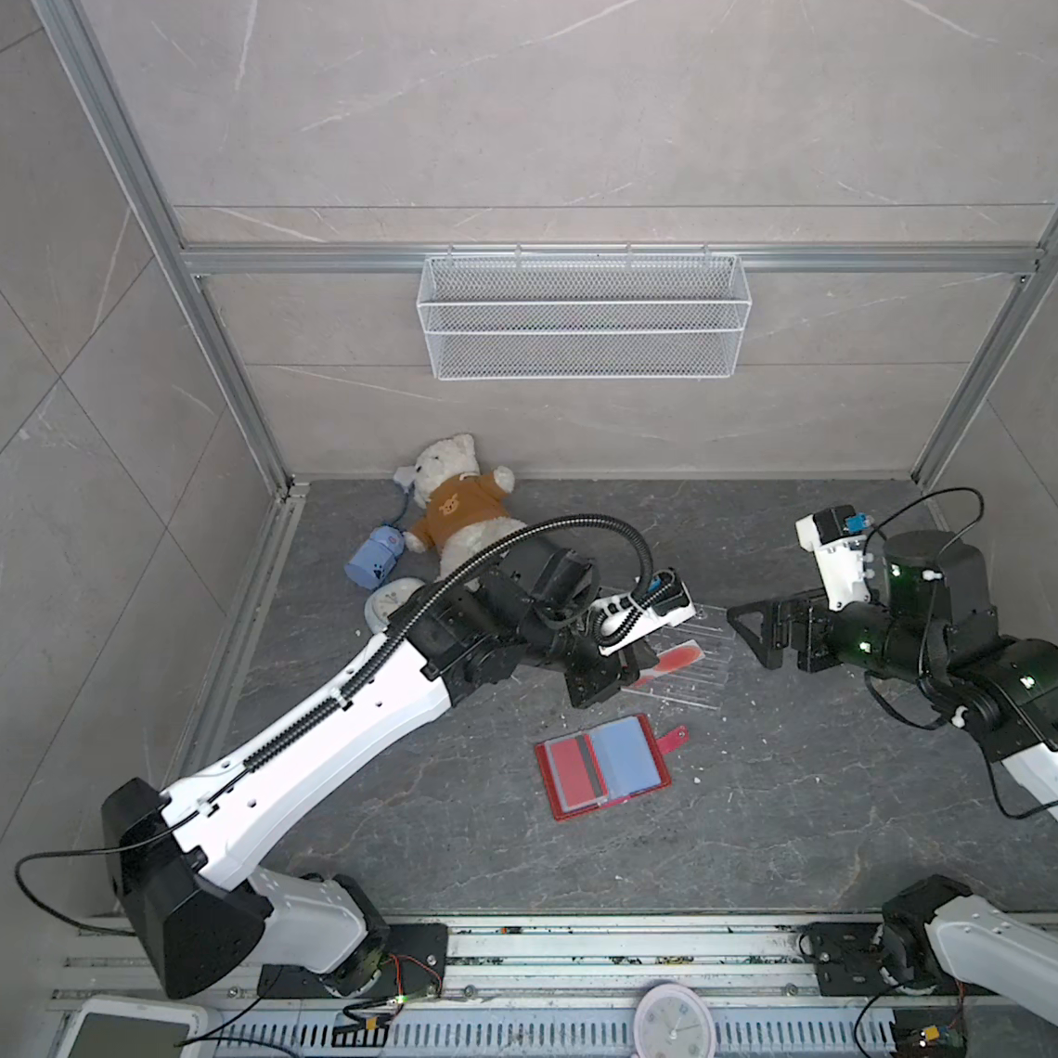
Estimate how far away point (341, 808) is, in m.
0.853
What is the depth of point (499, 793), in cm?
87.3
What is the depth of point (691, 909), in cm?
79.0
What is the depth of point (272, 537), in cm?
119.9
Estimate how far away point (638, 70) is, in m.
0.774
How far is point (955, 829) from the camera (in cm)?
84.8
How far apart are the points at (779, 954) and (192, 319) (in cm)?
113.3
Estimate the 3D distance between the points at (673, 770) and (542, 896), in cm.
22.5
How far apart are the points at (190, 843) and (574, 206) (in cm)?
82.8
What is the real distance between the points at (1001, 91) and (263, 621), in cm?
121.7
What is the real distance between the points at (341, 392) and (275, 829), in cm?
82.4
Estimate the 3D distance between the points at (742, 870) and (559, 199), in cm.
87.7
